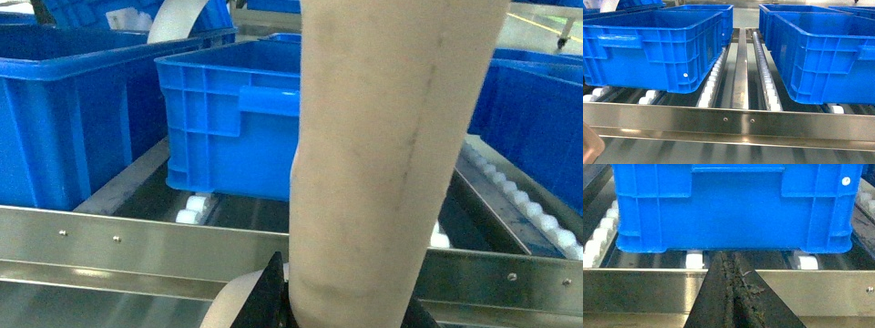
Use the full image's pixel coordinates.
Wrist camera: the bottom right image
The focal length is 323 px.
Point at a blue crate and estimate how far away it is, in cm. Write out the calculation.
Location: (739, 169)
Edges: (613, 172), (860, 172)
Size in pixels = 860 − 613 = 247 px
Actual size ≈ 29.3 cm
Distance = focal length × actual size ÷ size in pixels = 323 × 29.3 ÷ 247 = 38.3 cm
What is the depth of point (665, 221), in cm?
41.3
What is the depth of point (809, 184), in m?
0.387
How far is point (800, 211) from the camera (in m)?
0.405
